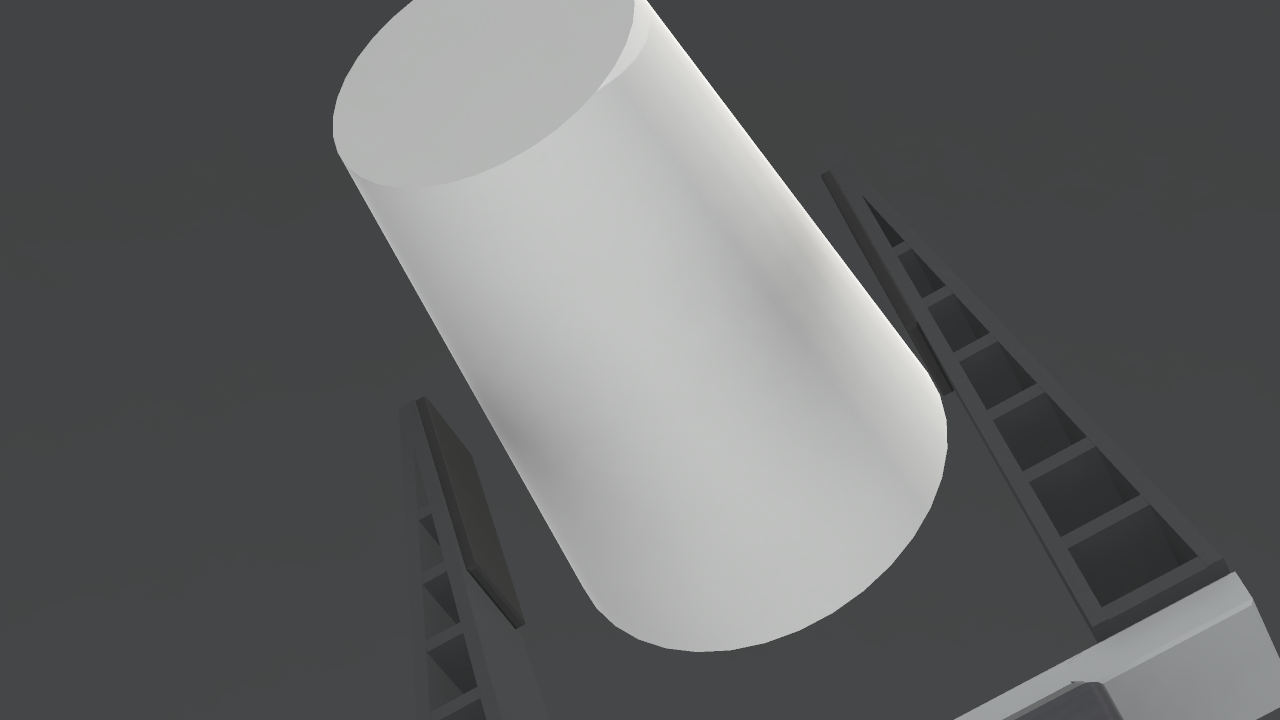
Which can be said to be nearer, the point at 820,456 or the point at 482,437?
the point at 820,456

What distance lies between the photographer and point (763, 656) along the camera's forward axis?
1704 mm

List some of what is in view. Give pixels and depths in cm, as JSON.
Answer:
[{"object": "cup", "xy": [643, 315], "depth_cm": 38.0}]

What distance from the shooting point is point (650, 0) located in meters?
2.437

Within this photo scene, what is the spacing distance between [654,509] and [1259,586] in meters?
1.434

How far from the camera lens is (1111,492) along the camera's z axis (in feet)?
1.111

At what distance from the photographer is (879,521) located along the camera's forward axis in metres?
0.420

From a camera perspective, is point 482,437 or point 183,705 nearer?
point 183,705

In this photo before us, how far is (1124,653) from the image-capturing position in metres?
0.310

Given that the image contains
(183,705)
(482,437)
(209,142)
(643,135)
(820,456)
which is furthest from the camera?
(209,142)

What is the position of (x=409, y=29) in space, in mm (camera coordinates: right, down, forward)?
(-38, -54, 393)

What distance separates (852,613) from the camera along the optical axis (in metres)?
1.738

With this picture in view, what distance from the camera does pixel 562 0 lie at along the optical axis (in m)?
0.380

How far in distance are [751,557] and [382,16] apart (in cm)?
205.4

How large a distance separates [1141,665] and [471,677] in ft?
0.359

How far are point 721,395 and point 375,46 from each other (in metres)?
0.080

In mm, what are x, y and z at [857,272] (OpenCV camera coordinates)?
(187, -75, 2068)

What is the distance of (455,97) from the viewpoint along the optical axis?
1.231ft
